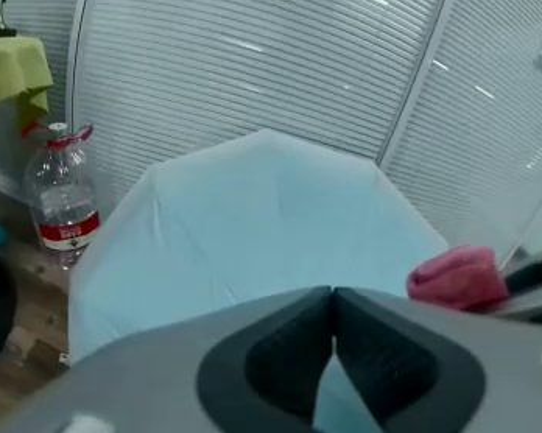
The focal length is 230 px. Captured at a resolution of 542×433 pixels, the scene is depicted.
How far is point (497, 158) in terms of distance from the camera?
0.698 meters

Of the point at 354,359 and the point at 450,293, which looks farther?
the point at 450,293

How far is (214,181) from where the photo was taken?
1.432 ft

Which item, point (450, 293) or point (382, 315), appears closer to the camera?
point (382, 315)

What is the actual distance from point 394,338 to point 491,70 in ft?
3.314

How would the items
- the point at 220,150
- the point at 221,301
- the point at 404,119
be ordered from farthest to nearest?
the point at 404,119
the point at 220,150
the point at 221,301

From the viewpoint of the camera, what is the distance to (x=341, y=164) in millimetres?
528

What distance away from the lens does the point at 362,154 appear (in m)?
0.740

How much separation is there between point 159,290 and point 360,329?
34.8 centimetres

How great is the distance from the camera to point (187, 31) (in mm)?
552

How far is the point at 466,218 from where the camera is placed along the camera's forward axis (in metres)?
0.884

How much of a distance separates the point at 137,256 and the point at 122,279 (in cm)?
4.7

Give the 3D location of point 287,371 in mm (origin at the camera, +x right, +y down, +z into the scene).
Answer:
(4, 59, 84)

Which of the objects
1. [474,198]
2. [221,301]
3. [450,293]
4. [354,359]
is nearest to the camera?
[354,359]

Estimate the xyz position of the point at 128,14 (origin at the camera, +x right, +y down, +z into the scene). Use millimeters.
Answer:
(-471, -570, 523)

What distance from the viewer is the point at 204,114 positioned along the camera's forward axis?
69.4 cm

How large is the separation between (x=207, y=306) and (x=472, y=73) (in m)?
0.999

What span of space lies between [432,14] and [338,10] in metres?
0.312

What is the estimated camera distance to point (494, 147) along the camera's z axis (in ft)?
2.196

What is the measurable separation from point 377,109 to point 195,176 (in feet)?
1.913

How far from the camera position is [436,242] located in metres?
0.465

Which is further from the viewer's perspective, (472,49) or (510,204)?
(510,204)

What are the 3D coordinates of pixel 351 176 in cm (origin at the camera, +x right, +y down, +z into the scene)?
(16.6, -8.0, 46.3)
